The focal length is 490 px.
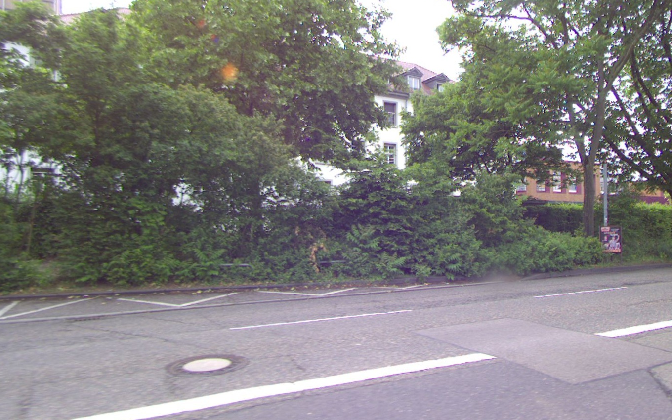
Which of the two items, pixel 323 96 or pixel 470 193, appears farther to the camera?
pixel 323 96

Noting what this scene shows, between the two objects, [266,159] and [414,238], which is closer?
[266,159]

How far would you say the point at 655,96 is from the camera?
71.9ft

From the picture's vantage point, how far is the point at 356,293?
10740 millimetres

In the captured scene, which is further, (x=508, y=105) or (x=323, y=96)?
(x=323, y=96)

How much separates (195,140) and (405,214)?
18.7 feet

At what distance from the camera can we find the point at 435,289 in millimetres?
10671

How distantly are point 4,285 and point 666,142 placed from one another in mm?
22530

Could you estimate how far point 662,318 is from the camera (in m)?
6.44

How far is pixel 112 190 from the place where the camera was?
36.5 ft

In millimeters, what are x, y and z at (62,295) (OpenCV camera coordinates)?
(-5543, 1675, 10354)

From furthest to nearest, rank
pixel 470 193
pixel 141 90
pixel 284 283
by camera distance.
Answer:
pixel 470 193 > pixel 284 283 > pixel 141 90

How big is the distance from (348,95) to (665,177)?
541 inches

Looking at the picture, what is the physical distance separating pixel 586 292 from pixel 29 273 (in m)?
11.4

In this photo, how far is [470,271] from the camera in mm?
12999

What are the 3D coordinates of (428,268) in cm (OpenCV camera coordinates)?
(255, 153, 1314)

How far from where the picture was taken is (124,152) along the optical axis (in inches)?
427

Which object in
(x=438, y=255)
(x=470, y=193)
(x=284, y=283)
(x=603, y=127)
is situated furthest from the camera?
(x=603, y=127)

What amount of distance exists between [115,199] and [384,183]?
6497 millimetres

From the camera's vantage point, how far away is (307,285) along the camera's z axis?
37.7 feet

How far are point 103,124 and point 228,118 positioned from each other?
2783mm

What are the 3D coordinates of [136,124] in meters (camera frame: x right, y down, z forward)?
(-4.22, -1.74, 10.68)

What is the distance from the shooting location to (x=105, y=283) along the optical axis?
36.1 ft
